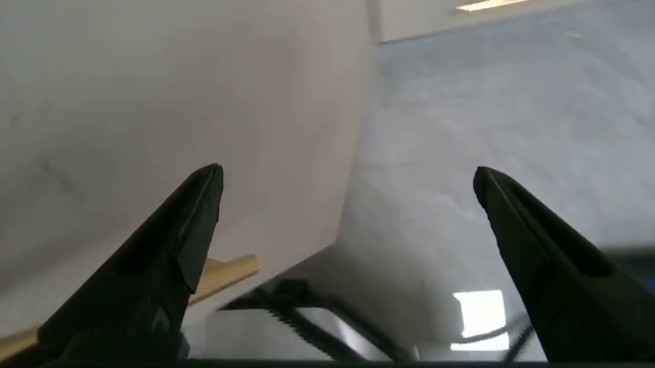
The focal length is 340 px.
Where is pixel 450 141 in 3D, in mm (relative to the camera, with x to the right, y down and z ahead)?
(267, -93, 715)

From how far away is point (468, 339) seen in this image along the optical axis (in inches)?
28.19

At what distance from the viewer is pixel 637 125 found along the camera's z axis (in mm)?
625

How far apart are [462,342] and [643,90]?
2.015ft

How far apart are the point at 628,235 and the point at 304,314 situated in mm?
637

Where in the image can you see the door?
[154,112]

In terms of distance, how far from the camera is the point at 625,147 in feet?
2.057

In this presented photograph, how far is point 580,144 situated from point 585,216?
14.2 centimetres

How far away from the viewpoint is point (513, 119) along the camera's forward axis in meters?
0.686

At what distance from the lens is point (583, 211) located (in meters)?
0.654

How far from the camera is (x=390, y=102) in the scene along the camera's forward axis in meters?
0.742

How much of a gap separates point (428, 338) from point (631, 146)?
55.3 centimetres

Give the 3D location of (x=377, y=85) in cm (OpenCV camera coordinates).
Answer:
(11.4, -22.4, 74.9)

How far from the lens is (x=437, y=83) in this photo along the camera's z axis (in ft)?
2.363

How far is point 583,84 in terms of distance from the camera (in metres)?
0.654
